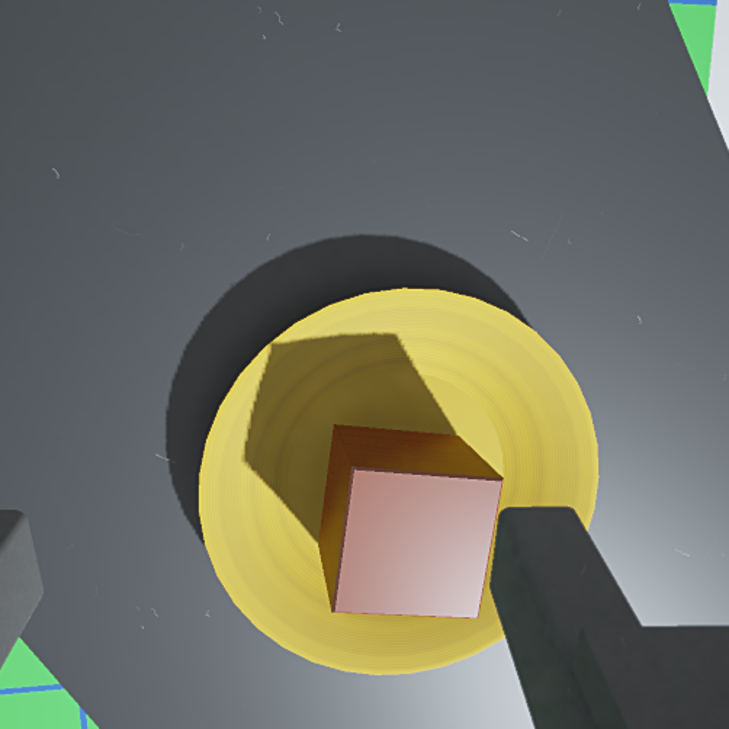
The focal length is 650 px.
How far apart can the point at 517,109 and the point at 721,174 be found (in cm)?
11.0

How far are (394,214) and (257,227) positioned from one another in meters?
0.063

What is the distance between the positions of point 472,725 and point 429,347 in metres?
0.220

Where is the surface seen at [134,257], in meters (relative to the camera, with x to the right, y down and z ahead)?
(-0.103, -0.048, 0.291)

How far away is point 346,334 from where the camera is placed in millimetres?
297

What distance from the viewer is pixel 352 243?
306mm

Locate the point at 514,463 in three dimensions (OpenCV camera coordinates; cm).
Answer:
(7.6, 5.0, 33.3)

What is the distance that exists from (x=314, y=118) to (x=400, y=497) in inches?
6.68

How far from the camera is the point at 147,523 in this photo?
1.032ft

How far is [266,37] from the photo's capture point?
0.284 metres

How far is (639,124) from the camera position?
0.318 metres

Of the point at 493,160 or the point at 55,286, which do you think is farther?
the point at 493,160

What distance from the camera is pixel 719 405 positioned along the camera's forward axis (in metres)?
0.353

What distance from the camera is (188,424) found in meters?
0.309

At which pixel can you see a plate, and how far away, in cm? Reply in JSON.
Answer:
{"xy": [389, 387], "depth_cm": 31.7}

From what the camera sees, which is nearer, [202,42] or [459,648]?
[202,42]

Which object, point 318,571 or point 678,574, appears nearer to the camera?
point 318,571

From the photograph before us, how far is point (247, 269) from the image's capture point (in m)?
0.300

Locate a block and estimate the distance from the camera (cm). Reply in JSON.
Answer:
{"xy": [407, 523], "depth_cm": 26.3}
